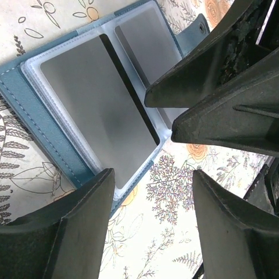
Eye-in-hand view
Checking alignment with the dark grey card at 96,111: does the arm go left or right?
Left.
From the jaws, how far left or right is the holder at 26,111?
0.062 m to the left.
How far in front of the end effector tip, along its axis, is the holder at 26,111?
0.007 m.
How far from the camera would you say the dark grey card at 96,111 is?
0.150 m.
